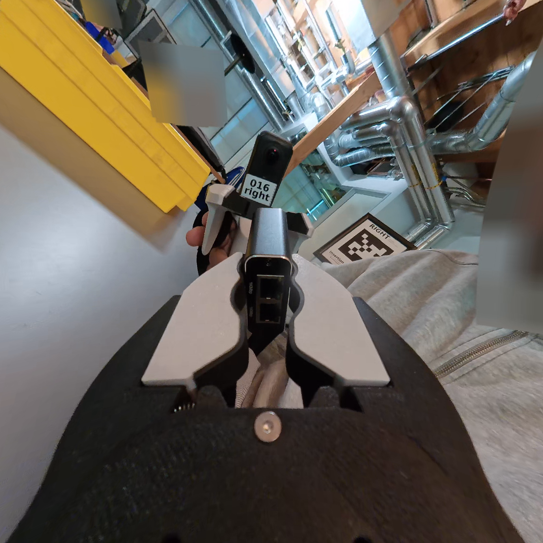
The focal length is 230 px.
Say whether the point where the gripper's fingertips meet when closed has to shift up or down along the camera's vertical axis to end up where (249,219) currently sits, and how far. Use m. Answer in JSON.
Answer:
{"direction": "up", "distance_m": 0.045}

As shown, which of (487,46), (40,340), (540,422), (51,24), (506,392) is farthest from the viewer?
(487,46)

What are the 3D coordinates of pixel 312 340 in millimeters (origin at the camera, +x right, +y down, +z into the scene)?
(13, 23, 74)

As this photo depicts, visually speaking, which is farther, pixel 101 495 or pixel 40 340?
pixel 40 340

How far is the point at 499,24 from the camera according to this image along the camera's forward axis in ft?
6.481

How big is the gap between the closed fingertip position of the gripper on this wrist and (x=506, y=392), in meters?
0.240

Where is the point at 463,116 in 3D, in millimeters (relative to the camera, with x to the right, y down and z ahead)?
(2201, -1776, 2609)

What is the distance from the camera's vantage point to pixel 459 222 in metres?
2.872

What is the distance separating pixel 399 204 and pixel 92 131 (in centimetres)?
353.9

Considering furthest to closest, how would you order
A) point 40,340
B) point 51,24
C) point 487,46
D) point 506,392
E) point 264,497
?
point 487,46
point 51,24
point 506,392
point 40,340
point 264,497

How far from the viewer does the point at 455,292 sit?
0.285 m

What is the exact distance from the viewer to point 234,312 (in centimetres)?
8.5

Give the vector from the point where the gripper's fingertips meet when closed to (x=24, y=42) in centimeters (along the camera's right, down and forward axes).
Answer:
(-29.4, -26.4, 12.8)

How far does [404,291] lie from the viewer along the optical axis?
0.324 m

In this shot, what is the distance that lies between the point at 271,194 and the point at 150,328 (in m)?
0.239

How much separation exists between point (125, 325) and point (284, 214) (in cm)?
13.4

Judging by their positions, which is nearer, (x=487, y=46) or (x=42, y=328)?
(x=42, y=328)

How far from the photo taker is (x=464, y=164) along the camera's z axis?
2.908 m

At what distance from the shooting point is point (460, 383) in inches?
8.66

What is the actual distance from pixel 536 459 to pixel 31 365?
295 millimetres

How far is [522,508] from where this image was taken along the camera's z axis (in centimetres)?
12.9

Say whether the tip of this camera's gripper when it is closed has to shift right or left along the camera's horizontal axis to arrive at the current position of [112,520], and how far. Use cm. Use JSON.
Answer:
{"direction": "left", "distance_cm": 2.5}

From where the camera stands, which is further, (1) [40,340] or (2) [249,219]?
(2) [249,219]

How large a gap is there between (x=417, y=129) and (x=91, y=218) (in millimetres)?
2887

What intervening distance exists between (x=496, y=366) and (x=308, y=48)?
17.371 ft

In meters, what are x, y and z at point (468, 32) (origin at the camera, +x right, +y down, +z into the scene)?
(1.466, -1.780, 1.698)

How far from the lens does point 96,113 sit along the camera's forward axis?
1.026 feet
